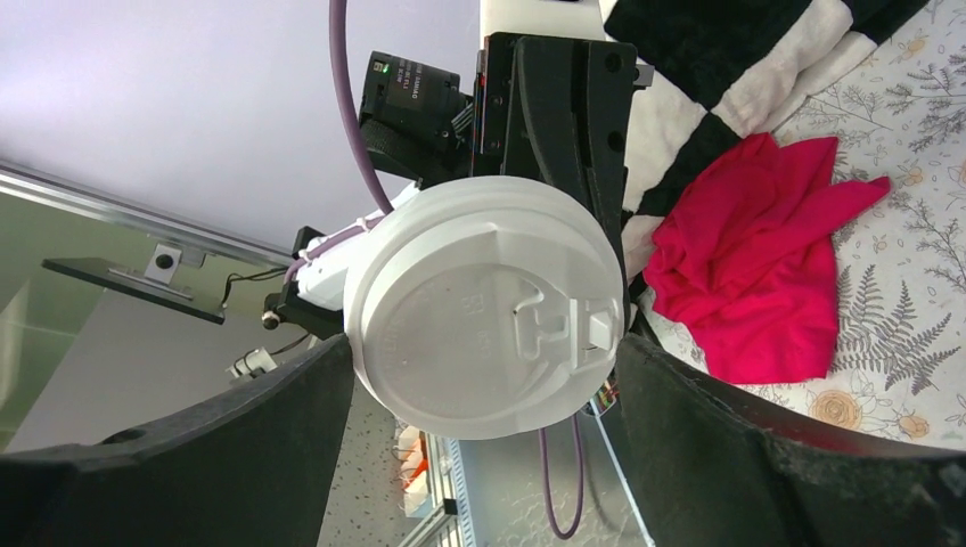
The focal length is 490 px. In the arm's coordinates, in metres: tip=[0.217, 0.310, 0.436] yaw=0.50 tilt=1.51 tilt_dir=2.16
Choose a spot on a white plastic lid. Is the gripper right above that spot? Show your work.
White plastic lid: pixel (484, 282)
Where the gripper would land: (484, 339)
Gap right in the picture ≈ 0.018 m
Gap up in the picture ≈ 0.007 m
Picture right, in the arm's axes = (cos(yaw), sin(yaw)) = (cos(0.50), sin(0.50)) = (0.878, 0.479)
Picture up, in the arm's axes = (-sin(yaw), cos(yaw)) = (-0.479, 0.878)
Move = gap right × picture right + gap up × picture up = 0.018 × (0.878, 0.479) + 0.007 × (-0.479, 0.878) = (0.012, 0.015) m
New position = tip + move = (0.217, 0.310) + (0.012, 0.015) = (0.229, 0.325) m
Length of the move = √(0.012² + 0.015²) = 0.019 m
Lined up (within 0.02 m)? 0.019 < 0.02, so yes
